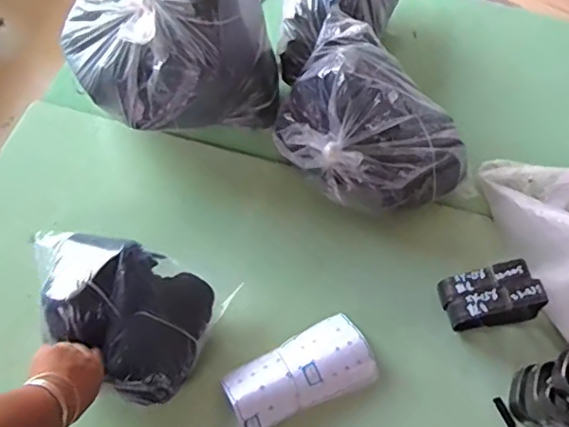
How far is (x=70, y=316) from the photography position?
0.690 m

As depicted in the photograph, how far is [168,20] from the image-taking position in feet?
2.549

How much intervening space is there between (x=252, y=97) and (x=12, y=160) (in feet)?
1.278

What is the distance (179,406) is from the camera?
2.391ft

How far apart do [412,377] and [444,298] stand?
4.76 inches

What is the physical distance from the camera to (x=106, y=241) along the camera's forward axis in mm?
772

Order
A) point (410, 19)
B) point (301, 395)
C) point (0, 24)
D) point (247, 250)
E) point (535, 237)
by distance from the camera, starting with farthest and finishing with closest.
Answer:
point (0, 24) → point (410, 19) → point (247, 250) → point (535, 237) → point (301, 395)

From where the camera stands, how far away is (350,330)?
0.798 m

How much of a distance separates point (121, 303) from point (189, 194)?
0.909 feet

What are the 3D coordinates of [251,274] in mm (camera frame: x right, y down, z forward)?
(-52, 96, 889)

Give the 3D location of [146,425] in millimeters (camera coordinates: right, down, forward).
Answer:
(-176, 270, 719)

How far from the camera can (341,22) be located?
932 mm

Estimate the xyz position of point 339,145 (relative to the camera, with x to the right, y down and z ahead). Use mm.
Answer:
(78, -98, 816)

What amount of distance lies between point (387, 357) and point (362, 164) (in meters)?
0.280

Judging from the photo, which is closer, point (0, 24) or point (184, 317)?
point (184, 317)

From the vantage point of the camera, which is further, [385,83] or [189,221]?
[189,221]

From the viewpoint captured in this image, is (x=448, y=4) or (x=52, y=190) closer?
(x=52, y=190)

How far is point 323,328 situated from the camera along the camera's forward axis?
0.803m

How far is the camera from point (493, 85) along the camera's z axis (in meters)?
1.107

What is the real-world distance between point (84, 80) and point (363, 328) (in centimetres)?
55.1

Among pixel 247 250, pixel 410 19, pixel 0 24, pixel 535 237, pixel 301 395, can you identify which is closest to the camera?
pixel 301 395

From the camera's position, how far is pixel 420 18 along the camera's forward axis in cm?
116.4

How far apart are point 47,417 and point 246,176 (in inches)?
20.90
